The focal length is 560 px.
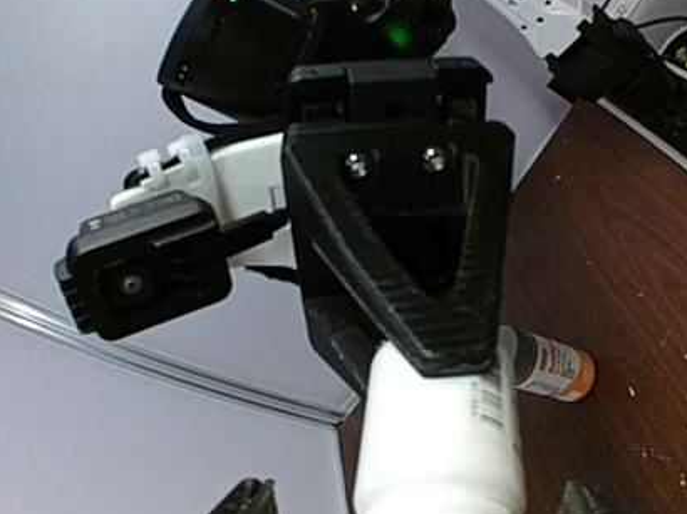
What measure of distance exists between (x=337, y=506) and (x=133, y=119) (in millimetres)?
682

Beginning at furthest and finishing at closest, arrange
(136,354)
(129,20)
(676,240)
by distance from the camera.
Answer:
1. (136,354)
2. (129,20)
3. (676,240)

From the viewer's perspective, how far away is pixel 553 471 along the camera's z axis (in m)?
0.51

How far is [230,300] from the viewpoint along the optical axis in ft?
2.96

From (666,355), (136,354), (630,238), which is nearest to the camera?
(666,355)

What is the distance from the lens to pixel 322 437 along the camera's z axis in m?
1.01

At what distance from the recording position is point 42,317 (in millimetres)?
878

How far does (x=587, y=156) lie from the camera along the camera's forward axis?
2.046 ft

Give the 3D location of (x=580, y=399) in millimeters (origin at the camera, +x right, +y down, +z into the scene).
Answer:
(230, 144, 510)

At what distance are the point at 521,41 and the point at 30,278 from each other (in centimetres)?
84.2

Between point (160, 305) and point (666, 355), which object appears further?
point (666, 355)

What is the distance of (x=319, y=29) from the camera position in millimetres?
235

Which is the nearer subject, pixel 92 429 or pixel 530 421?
pixel 530 421

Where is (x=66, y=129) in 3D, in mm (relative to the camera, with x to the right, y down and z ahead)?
(-393, -170, 717)

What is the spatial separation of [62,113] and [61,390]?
42.9 centimetres

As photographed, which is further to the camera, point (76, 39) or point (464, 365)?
point (76, 39)

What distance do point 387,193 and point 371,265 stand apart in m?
0.03

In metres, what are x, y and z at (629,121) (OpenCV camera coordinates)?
(0.324, -0.153, 0.571)

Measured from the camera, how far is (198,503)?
0.78 m

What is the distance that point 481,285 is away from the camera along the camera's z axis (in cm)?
11.8

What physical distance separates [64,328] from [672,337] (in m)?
0.89

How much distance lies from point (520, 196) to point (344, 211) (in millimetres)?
645

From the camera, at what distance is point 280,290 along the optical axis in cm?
89.7
